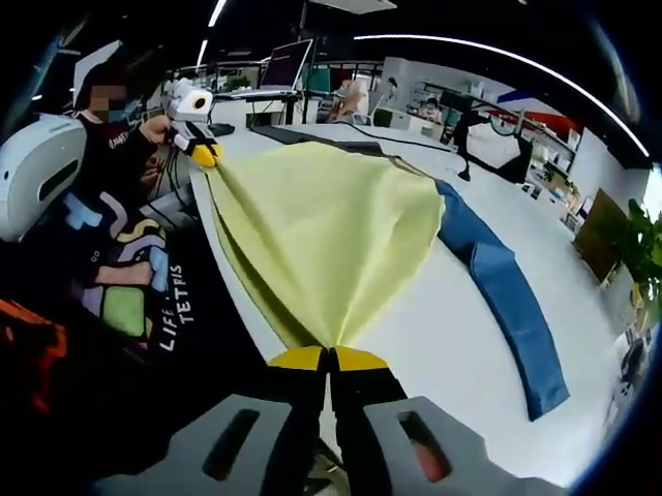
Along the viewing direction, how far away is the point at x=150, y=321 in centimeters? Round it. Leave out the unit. 14
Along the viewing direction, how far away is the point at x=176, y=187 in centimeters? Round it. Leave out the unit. 39
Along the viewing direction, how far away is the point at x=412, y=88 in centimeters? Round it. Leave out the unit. 435
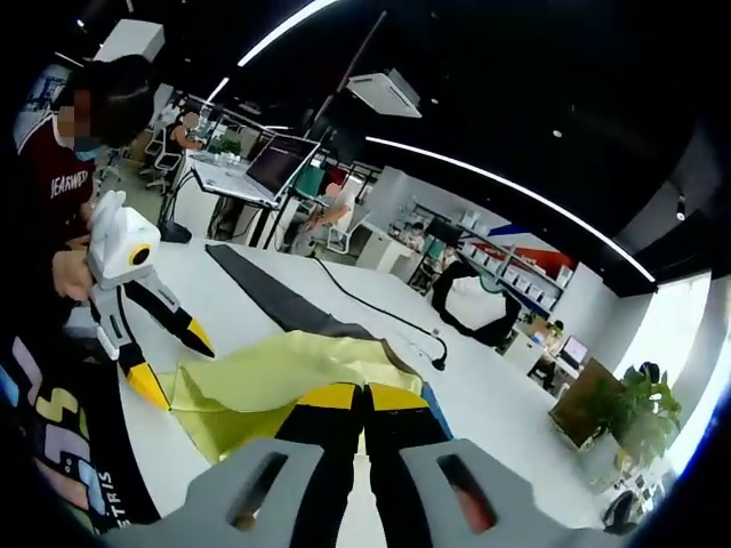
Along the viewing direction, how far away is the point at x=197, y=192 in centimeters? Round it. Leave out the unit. 158
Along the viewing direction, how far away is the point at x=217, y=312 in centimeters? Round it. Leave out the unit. 32
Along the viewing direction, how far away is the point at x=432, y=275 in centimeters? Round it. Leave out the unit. 434
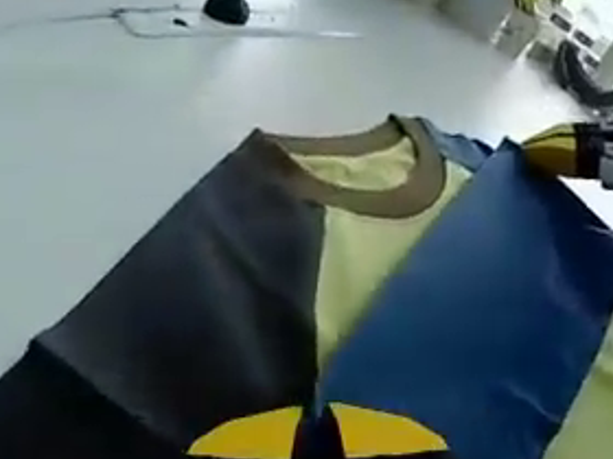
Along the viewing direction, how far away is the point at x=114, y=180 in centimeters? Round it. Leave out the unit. 17
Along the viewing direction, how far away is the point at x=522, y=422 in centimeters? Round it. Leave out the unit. 16
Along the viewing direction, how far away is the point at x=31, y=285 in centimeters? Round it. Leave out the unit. 13
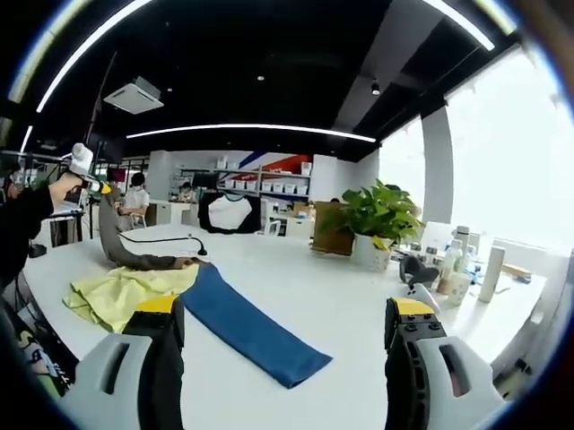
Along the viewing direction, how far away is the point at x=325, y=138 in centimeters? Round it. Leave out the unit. 470
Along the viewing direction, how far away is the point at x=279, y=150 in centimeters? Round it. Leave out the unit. 534
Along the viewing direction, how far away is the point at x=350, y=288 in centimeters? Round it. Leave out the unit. 49
